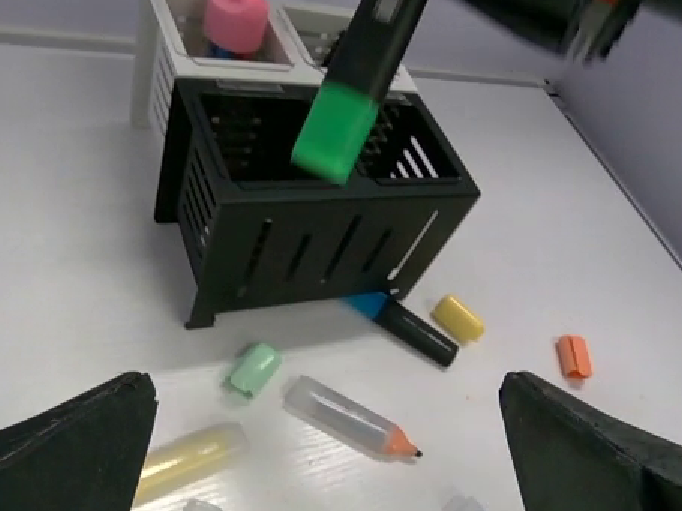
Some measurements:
1. From the camera's view, which of the two is not the leftmost: the green cap at (339,122) or the orange cap at (573,348)?
the orange cap
2. Towing the green cap at (339,122) and the orange cap at (573,348) away from the lens together, is the orange cap at (573,348) the trailing one?
no
3. Would a left-to-right scan of this photo reach the green cap at (339,122) before the orange cap at (573,348)?
yes
4. Pulled directly away from the camera, would the orange cap at (573,348) lead the way ahead of the green cap at (339,122)?
yes
